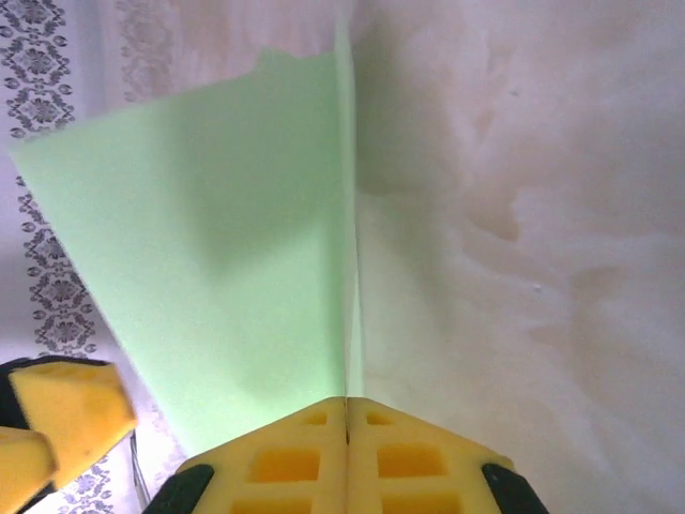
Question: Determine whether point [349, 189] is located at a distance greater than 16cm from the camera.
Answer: No

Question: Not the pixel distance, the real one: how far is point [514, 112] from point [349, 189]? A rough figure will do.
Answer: 5cm

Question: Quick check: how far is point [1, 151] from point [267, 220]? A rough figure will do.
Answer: 59cm

